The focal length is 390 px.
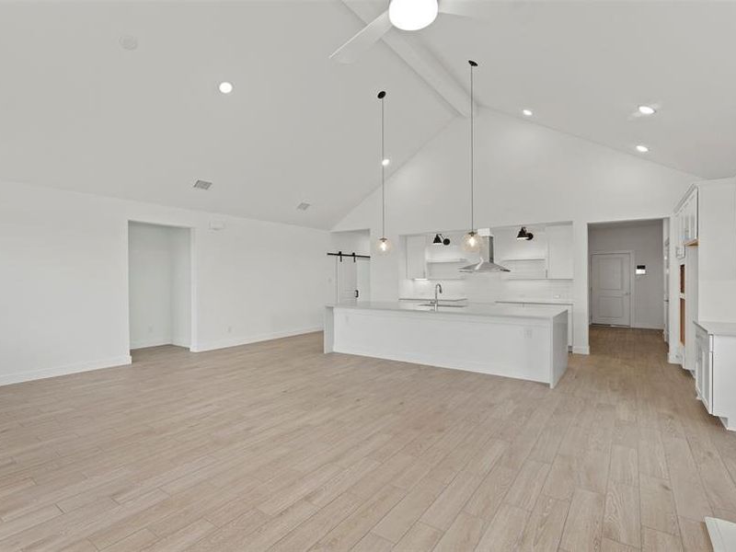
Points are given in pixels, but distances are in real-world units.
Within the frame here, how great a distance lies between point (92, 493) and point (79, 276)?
166 inches

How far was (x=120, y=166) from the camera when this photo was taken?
5.35m

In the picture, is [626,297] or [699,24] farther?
[626,297]

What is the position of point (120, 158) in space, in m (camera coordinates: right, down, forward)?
(-3.30, -1.57, 5.21)

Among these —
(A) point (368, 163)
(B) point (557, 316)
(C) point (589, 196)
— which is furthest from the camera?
(A) point (368, 163)

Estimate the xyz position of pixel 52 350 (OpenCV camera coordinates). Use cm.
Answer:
(-433, 102, 536)

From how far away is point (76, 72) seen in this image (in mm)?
3831

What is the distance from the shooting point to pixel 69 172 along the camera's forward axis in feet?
16.9

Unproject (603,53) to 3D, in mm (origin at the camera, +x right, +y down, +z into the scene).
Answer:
(2070, -1951, 3359)

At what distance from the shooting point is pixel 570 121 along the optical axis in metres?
5.66

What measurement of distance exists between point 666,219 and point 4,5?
8.64m

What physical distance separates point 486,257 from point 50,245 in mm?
6947

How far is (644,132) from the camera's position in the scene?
4885 mm

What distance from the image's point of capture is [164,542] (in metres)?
1.97

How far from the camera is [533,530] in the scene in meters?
2.03

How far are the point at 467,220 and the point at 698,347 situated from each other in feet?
15.1

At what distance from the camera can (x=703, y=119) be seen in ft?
12.9

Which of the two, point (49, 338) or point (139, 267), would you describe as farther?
point (139, 267)

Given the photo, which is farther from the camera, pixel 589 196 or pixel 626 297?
pixel 626 297

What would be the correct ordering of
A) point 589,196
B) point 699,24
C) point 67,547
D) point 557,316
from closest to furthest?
point 67,547
point 699,24
point 557,316
point 589,196

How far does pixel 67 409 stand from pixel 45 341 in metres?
1.88

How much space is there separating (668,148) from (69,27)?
689 cm

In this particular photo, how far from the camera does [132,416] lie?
381 centimetres
